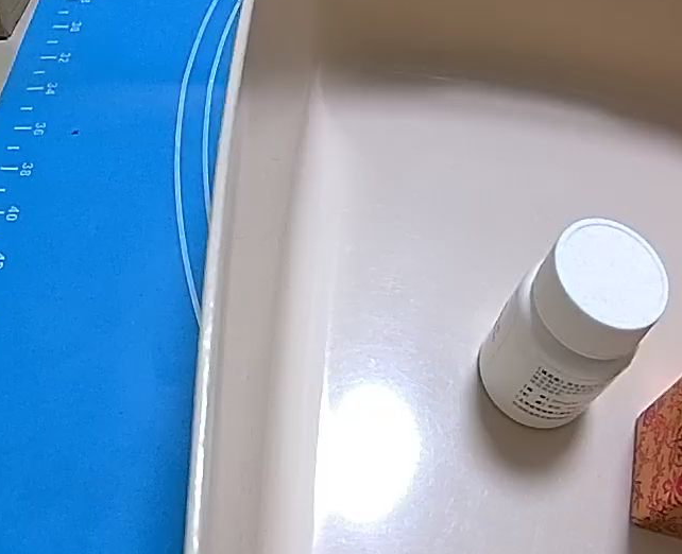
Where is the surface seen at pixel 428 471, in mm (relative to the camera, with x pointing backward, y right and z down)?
(-222, 26, 55)

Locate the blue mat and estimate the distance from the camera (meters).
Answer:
(52, 293), 0.242 meters

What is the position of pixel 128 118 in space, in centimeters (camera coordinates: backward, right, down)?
(-28.5, -7.8, -6.1)

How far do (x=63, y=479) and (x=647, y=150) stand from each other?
0.249 m

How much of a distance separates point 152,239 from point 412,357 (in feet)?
0.306

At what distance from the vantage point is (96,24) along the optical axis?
1.024ft

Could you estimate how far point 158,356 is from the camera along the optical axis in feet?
0.769

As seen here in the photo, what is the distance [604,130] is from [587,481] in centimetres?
14.8

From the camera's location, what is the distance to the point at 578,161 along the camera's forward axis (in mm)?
293

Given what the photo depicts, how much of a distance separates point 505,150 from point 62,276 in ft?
0.541

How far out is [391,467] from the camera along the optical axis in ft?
0.728

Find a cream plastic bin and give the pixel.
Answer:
[224, 246]

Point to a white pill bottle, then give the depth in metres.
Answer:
[572, 325], 0.193 metres

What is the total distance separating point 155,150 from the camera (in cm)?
27.7

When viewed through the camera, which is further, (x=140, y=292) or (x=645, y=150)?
(x=645, y=150)

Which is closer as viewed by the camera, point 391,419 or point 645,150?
point 391,419

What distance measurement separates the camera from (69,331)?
235 millimetres

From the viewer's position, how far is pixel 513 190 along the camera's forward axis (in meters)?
0.282

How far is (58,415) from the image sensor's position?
220 mm

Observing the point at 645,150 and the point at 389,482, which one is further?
the point at 645,150
